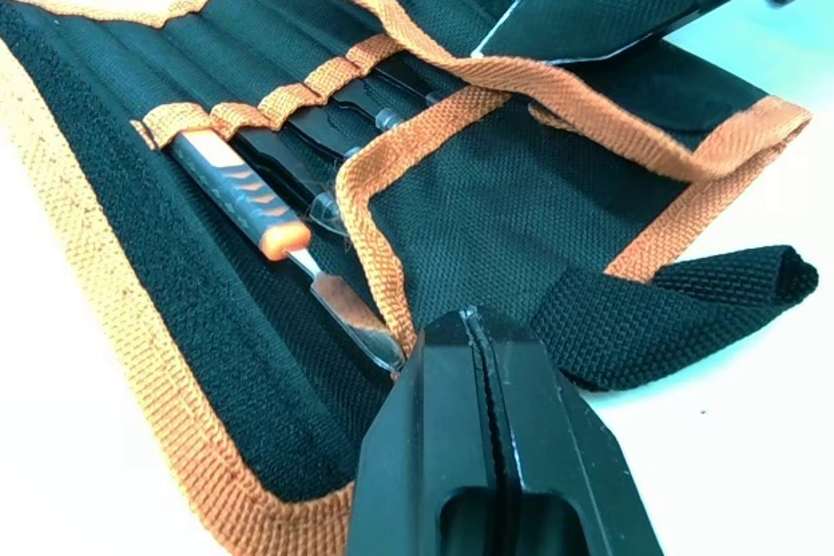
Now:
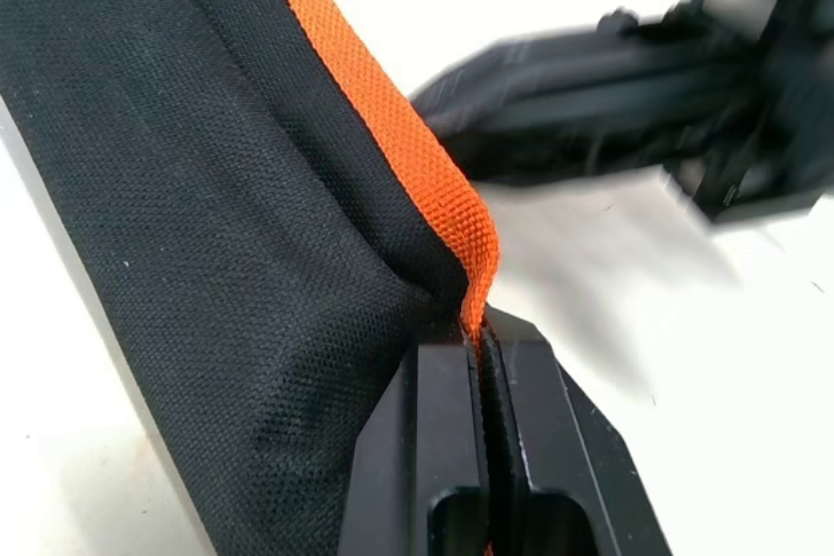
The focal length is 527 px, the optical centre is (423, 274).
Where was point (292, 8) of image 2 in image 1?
out of view
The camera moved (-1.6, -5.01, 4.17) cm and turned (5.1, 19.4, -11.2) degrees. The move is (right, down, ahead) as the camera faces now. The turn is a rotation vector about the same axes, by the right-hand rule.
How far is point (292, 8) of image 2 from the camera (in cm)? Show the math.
In image 1: out of view, so can't triangulate
Estimated depth ≈ 11.1 cm
